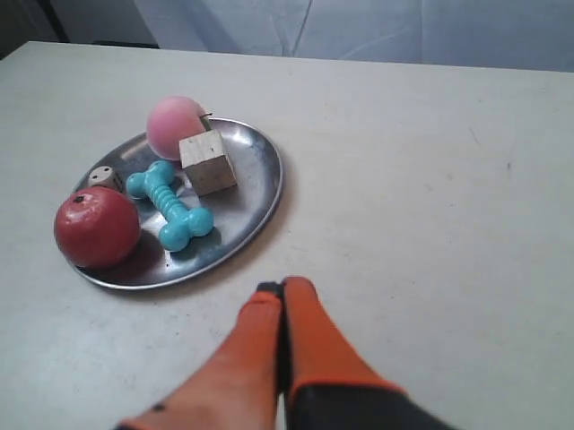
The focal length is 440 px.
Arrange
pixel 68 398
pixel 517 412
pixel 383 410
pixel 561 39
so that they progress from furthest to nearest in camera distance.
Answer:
pixel 561 39 > pixel 68 398 > pixel 517 412 > pixel 383 410

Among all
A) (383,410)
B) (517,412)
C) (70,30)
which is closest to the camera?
(383,410)

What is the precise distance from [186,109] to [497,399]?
16.66 inches

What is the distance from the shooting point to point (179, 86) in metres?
0.704

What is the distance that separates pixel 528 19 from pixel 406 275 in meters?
0.451

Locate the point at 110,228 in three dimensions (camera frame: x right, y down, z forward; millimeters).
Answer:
(-173, 32, 440)

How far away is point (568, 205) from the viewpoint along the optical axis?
41.3cm

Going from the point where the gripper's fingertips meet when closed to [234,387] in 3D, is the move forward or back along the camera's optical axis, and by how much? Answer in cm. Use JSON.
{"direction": "back", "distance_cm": 5.1}

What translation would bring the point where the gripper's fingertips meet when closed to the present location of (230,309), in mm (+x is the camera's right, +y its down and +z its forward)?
(-50, 72, 288)

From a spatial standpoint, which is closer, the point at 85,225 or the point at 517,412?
the point at 517,412

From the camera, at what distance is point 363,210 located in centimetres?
45.6

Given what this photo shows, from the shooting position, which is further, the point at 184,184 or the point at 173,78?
the point at 173,78

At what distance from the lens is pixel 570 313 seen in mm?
346

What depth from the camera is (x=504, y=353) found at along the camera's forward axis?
0.336 metres

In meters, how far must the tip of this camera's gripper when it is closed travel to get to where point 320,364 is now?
0.043

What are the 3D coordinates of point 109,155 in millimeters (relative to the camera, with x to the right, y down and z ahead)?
(-233, -55, 588)

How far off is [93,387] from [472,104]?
0.500 m

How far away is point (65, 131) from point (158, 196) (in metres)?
0.284

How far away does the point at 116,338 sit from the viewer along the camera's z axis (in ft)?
1.352

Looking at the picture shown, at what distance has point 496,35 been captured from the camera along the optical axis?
2.158ft

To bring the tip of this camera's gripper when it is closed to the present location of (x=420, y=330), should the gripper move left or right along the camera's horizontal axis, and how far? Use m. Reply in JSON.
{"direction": "right", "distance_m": 0.109}

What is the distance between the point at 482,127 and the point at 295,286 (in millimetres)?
462

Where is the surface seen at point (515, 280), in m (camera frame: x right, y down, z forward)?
(0.192, 0.070, 0.373)

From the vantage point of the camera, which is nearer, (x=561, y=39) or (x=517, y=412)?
(x=517, y=412)

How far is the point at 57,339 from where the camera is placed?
42.5 cm

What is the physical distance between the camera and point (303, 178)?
506 millimetres

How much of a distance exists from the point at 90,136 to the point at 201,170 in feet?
0.855
